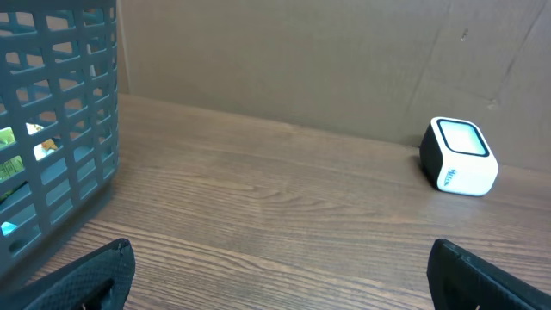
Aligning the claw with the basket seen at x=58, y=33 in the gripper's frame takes 0.164 m left and 0.064 m up.
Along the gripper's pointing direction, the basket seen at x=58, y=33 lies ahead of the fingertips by 0.156 m.
